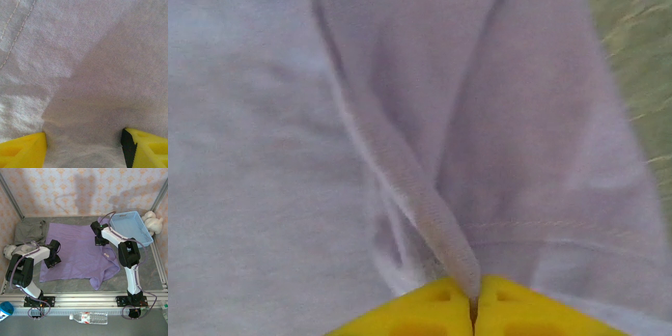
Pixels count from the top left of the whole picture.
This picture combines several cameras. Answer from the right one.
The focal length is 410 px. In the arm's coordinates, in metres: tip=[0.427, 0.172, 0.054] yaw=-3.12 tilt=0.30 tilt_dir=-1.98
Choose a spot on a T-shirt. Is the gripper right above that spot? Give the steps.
T-shirt: at (422, 199)
Going straight down, the gripper lands at: (465, 239)
Gap right in the image ≈ -0.014 m
Gap up in the image ≈ 0.017 m
Image right, in the arm's axes = (cos(yaw), sin(yaw)) = (cos(-3.12), sin(-3.12)) = (-1.000, -0.022)
Image up, in the arm's axes = (-sin(yaw), cos(yaw)) = (0.022, -1.000)
Move = gap right × image right + gap up × image up = -0.014 × (-1.000, -0.022) + 0.017 × (0.022, -1.000) = (0.014, -0.017) m
Target = tip + move = (0.427, 0.172) + (0.014, -0.017) = (0.441, 0.155) m
Distance to move = √(0.014² + (-0.017)²) = 0.022 m
Lined up (within 0.02 m)? 0.022 ≥ 0.02, so no
